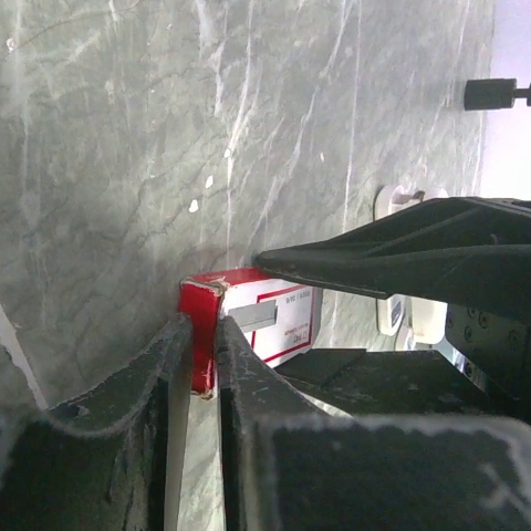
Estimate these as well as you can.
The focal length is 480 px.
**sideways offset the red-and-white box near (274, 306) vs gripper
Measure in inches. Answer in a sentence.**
To line the gripper up with the red-and-white box near (274, 306), it needs to move 1.0 inches to the right.

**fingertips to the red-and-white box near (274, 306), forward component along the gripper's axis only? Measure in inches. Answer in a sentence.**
To be level with the red-and-white box near (274, 306), the gripper must still advance 0.7 inches.

